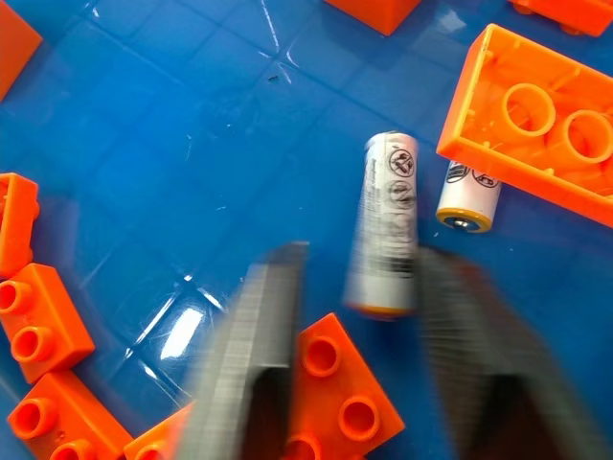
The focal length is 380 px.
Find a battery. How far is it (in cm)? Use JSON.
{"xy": [384, 235], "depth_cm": 10.3}
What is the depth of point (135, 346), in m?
0.12
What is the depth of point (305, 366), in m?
0.10
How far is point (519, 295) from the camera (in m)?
0.11
